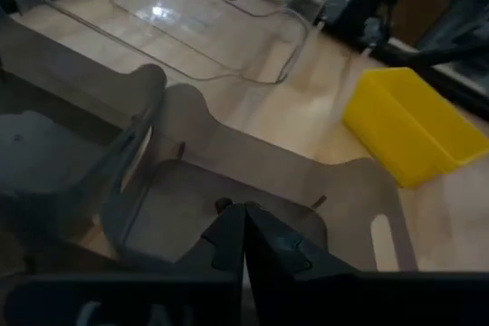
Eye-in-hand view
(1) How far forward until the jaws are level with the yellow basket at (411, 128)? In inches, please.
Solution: roughly 9.1 in
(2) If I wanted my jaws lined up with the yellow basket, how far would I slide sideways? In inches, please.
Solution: right by 8.2 in
